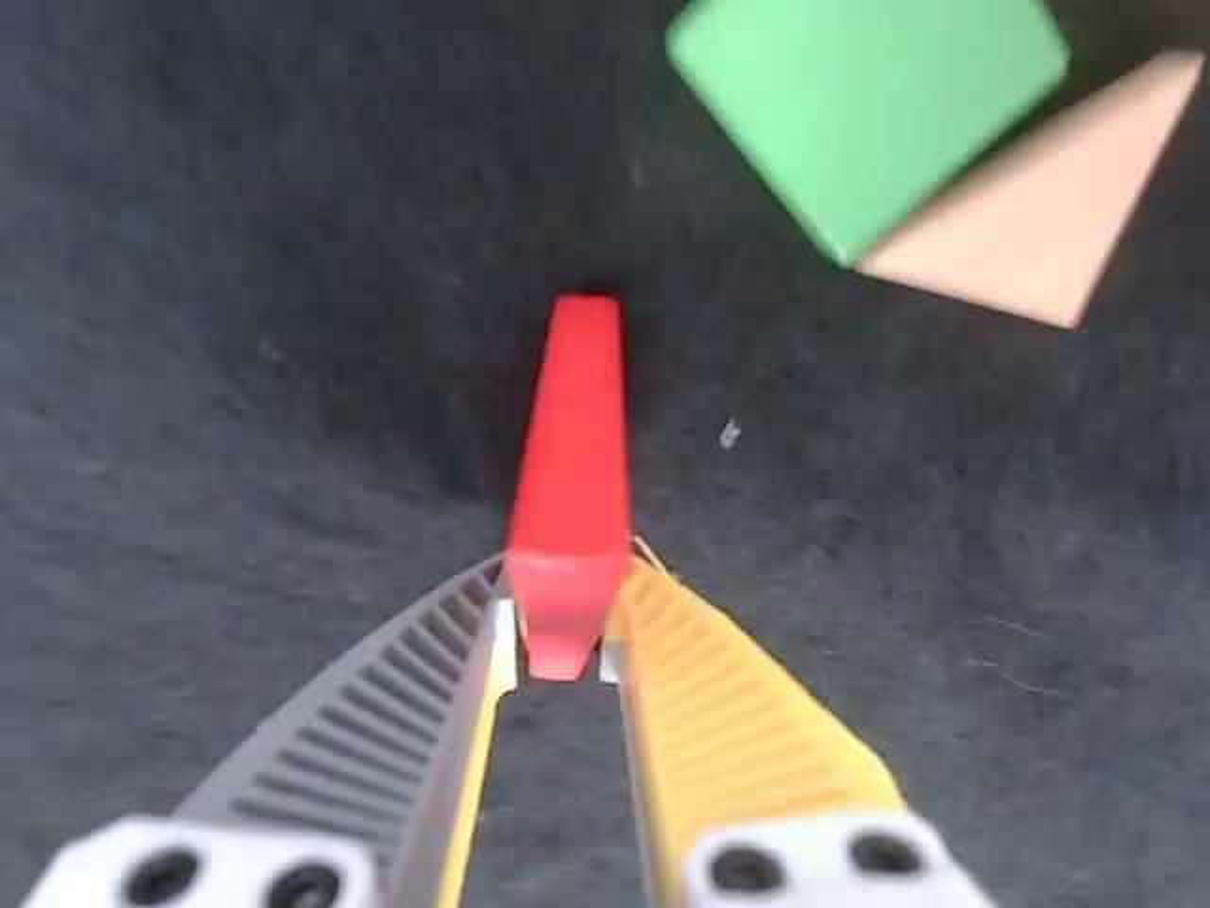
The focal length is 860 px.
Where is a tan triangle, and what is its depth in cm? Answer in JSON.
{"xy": [1029, 199], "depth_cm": 11.1}
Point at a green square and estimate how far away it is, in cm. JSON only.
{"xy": [866, 97], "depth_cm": 10.0}
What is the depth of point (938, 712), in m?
0.159
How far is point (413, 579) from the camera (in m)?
0.133
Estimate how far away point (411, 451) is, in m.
0.123
